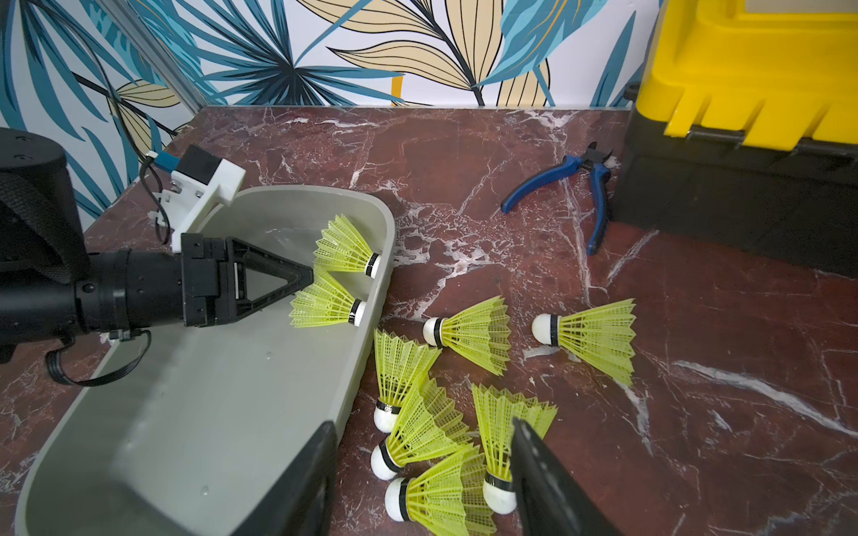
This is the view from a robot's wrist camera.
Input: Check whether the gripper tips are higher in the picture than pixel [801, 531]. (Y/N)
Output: Y
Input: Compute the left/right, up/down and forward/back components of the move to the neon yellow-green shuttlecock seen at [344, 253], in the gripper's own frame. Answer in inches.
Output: 3.4 in to the left, 2.0 in down, 9.3 in forward
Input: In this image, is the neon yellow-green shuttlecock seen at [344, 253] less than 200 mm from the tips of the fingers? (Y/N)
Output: N
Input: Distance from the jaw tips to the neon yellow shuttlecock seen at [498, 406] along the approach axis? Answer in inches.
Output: About 3.5 in
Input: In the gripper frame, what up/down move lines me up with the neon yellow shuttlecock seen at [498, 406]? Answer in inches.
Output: 3.7 in down
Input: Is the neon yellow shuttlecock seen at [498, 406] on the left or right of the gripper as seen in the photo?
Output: Right
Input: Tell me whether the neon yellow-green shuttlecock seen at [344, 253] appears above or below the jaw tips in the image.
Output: Above
